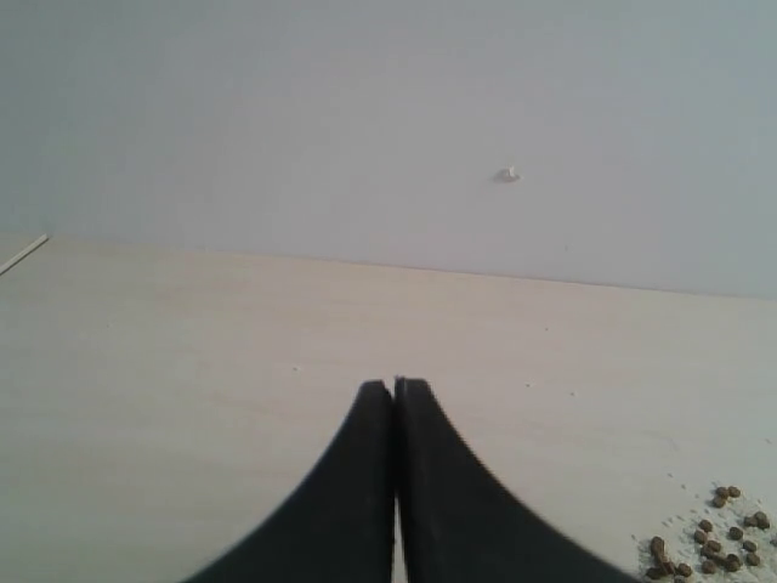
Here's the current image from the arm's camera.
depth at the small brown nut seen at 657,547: 37.6 cm
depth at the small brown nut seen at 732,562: 37.1 cm
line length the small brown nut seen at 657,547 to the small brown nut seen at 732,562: 4.6 cm
